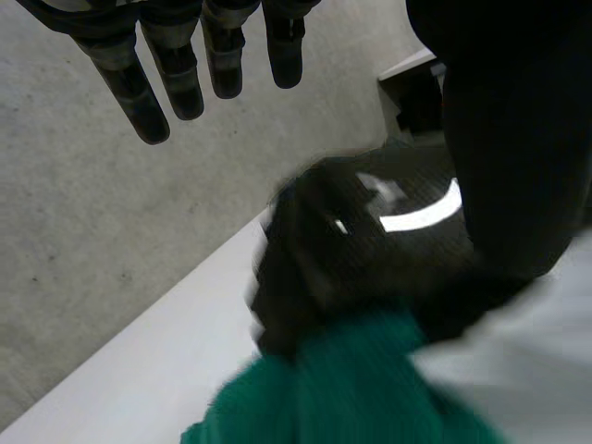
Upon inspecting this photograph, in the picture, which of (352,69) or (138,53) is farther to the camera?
(352,69)

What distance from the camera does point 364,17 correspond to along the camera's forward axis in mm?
1649

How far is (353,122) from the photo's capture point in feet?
4.690

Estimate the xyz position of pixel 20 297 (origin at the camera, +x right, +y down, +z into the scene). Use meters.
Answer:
(-0.411, 0.108, 0.536)

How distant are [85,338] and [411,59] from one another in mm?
1742

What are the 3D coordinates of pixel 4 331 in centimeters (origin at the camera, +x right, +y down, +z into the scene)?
(-41.9, 15.3, 51.5)

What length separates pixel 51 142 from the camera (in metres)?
0.595

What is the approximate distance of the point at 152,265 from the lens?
703 mm

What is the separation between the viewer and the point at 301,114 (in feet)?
3.792

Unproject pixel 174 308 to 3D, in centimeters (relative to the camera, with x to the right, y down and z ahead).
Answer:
(-20.9, 14.2, 61.9)

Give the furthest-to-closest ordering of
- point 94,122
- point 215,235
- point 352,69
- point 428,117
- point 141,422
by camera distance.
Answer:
1. point 428,117
2. point 352,69
3. point 215,235
4. point 94,122
5. point 141,422

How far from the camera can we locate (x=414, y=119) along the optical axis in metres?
1.836

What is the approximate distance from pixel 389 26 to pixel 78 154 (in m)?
1.771

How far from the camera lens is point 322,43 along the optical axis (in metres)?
1.318

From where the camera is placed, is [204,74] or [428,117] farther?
[428,117]

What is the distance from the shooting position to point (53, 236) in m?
0.578

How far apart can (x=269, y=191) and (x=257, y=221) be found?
140mm

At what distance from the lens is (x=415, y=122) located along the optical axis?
1.836m

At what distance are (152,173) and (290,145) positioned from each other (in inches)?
18.77

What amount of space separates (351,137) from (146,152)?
86.2 centimetres

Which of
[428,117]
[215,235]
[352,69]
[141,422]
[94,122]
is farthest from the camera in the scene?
[428,117]

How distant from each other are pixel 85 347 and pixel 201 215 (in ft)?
1.112
